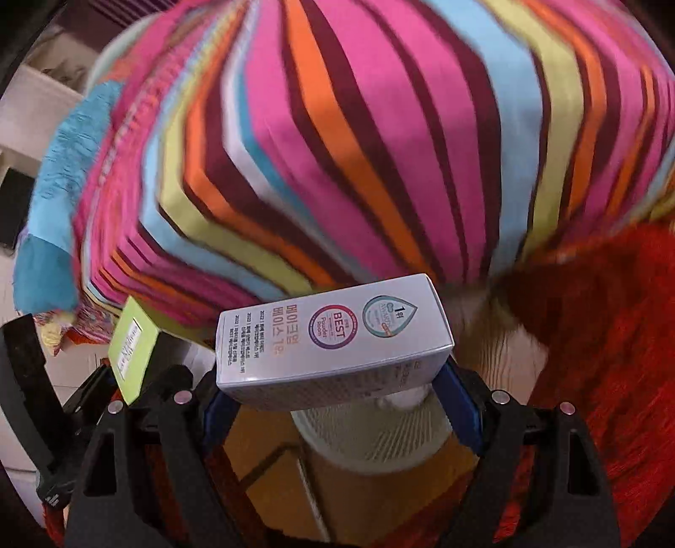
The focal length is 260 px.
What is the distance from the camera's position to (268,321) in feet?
0.283

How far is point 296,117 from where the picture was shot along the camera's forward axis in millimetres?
116

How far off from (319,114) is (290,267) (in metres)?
0.155

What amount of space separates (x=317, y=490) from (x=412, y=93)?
2.697 feet

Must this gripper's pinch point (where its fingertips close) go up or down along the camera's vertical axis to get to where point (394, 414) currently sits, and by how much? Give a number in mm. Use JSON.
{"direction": "down", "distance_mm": 240}

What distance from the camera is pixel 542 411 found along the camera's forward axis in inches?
2.38

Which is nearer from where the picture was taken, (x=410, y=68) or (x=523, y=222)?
(x=410, y=68)

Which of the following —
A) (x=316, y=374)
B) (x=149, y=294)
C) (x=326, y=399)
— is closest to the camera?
(x=316, y=374)

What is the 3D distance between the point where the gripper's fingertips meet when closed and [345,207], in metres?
0.089

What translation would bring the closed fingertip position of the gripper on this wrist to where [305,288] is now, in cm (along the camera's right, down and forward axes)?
(-4.2, -2.2, 15.7)

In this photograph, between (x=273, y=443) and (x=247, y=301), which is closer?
(x=247, y=301)

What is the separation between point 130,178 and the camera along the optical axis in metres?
0.201

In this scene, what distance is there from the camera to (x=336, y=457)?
31.9 centimetres

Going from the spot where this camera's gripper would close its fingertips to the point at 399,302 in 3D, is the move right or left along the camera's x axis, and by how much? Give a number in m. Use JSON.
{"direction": "right", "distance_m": 0.018}

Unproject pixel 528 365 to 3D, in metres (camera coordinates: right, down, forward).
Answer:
(0.394, 0.189, 0.419)

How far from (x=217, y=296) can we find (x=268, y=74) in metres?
0.250

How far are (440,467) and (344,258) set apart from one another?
549mm

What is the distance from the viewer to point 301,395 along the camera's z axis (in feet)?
0.287

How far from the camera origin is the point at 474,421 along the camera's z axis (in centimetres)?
6.4

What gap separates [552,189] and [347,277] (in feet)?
0.693

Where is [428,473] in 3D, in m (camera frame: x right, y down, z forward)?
(0.201, 0.459, 0.447)

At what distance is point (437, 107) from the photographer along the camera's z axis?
102 mm

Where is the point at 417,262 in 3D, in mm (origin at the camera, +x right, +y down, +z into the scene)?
(73, -13, 247)

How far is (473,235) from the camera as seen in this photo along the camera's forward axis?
206 millimetres

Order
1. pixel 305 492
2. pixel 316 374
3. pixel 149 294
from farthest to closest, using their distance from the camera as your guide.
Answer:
1. pixel 305 492
2. pixel 149 294
3. pixel 316 374

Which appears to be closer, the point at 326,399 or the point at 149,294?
the point at 326,399
